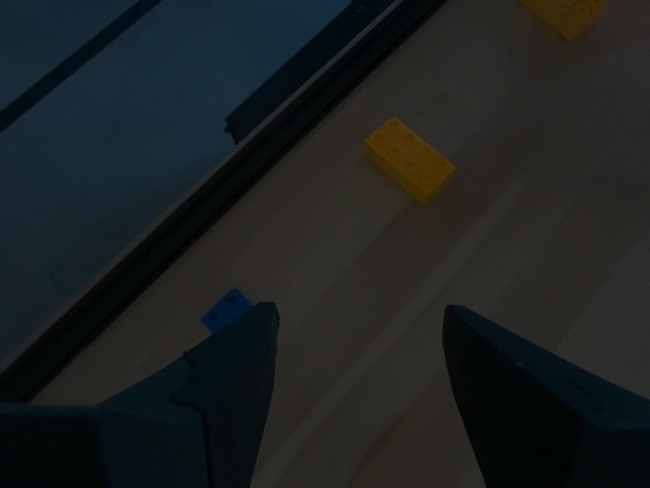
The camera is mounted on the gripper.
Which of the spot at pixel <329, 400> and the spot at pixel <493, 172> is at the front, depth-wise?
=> The spot at pixel <329, 400> is closer.
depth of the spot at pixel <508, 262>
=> Maybe 31.6 centimeters.
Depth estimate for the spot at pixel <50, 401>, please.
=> The spot at pixel <50, 401> sits about 29.9 centimeters away.
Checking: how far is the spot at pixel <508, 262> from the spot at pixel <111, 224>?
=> ~122.1 centimeters
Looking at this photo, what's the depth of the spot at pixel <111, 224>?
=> Close to 127.2 centimeters.
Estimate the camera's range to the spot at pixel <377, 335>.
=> Depth: 30.3 centimeters.
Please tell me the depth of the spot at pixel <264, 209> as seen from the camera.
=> The depth is 34.2 centimeters.
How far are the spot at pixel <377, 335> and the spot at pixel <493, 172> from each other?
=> They're about 15.7 centimeters apart.
